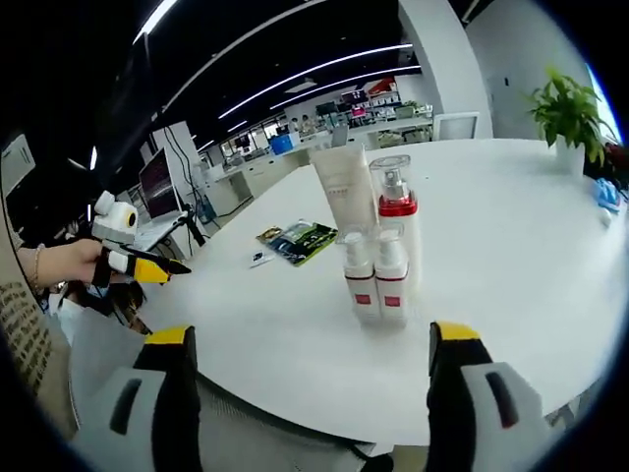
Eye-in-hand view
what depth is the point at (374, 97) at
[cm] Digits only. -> 428.4
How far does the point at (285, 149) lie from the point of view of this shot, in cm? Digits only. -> 276.7
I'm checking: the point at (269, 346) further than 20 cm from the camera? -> Yep
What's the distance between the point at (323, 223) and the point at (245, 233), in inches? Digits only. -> 10.3
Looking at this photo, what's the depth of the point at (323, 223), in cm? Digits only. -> 47.8
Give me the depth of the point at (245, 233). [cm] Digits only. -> 60.2
